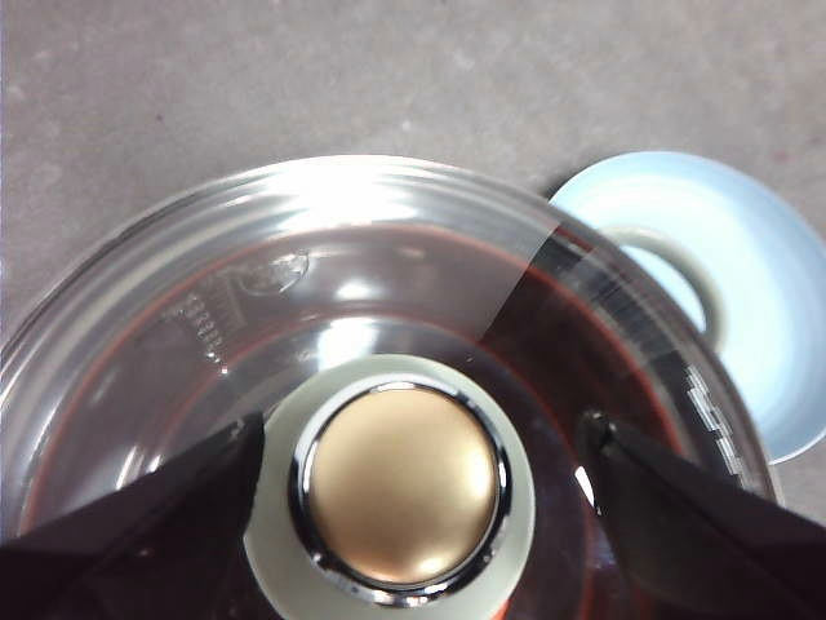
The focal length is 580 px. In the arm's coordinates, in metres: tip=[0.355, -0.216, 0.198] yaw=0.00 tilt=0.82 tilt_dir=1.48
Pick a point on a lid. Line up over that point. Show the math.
Lid: pixel (279, 274)
Going straight down, the gripper lands at: (422, 429)
Gap right in the image ~ -0.049 m
Gap up in the image ~ 0.077 m
Image right, in the arm's axes = (cos(yaw), sin(yaw)) = (cos(0.00), sin(0.00)) = (1.000, 0.000)
Image up, in the arm's axes = (-sin(yaw), cos(yaw)) = (0.000, 1.000)
Move = gap right * image right + gap up * image up = -0.049 * (1.000, 0.000) + 0.077 * (0.000, 1.000) = (-0.049, 0.077) m
Target = tip + move = (0.355, -0.216) + (-0.049, 0.077) = (0.306, -0.139) m
Distance to move = sqrt((-0.049)**2 + 0.077**2) = 0.091 m
Lined up before moving (within 0.02 m)? 0.091 >= 0.02, so no
